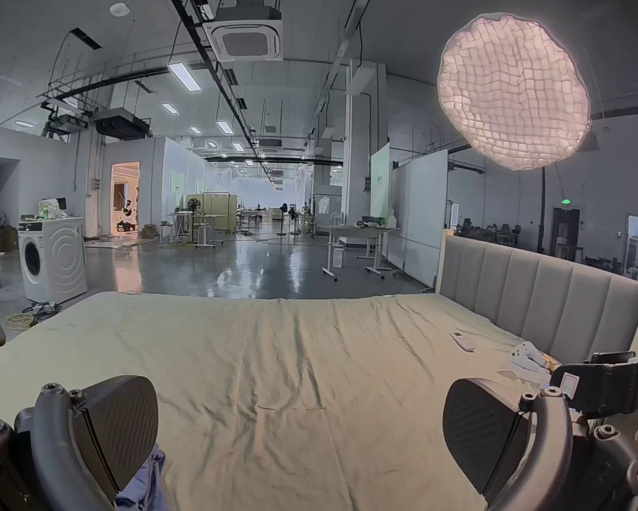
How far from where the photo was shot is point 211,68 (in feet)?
11.95

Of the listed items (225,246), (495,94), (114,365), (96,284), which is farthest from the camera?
(225,246)

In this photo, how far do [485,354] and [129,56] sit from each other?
7387 mm

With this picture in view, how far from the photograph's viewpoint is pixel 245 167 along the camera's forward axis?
279.48 inches

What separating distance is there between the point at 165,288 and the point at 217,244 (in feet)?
10.33

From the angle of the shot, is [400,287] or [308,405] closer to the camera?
[308,405]

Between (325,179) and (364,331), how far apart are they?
6956 millimetres

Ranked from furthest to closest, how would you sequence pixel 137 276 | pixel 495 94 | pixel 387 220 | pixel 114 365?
pixel 387 220 → pixel 137 276 → pixel 495 94 → pixel 114 365

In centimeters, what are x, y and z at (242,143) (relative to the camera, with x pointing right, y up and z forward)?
(-233.2, 346.9, 719.3)

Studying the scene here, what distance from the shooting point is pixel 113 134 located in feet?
16.43

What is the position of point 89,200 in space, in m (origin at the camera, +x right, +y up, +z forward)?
(-6.329, 1.531, 5.101)

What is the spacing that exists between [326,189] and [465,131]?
6.31 m

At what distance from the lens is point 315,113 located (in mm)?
7206

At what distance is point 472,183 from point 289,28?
7624mm

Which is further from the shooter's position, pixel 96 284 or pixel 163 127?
pixel 163 127

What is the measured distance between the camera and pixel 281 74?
235.46 inches

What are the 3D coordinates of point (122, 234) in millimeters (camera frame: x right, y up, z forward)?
(-5532, 594, 5834)

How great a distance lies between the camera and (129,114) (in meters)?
4.77

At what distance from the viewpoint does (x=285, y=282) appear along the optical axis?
3.42 m

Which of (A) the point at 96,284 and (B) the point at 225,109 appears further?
(B) the point at 225,109

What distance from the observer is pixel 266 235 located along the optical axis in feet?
23.11

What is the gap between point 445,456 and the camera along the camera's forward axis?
1.246 ft

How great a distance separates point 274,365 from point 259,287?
2.52 m
